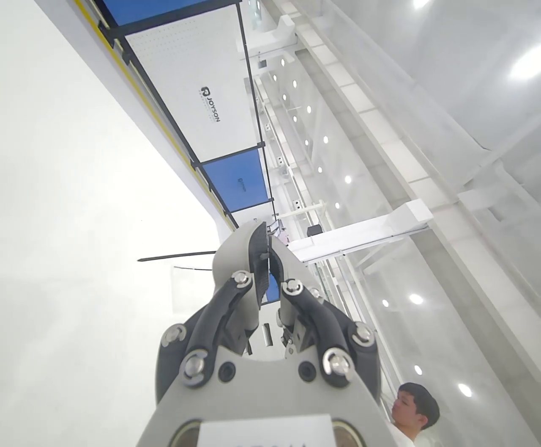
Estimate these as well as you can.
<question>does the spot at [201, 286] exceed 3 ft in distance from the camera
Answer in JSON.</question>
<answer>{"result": false}</answer>
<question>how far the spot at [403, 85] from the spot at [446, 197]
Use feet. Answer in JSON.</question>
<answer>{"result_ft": 5.9}</answer>
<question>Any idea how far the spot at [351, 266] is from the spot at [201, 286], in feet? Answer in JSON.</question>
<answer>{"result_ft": 15.7}</answer>
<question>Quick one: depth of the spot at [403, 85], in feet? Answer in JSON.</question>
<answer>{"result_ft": 9.2}</answer>
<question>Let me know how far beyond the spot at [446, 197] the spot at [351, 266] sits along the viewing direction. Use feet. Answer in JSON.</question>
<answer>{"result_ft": 7.1}</answer>
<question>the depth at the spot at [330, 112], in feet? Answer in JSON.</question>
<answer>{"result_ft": 13.7}</answer>
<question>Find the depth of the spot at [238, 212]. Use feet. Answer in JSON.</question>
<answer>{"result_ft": 12.0}</answer>
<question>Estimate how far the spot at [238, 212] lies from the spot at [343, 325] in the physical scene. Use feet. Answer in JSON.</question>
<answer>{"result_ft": 12.0}</answer>
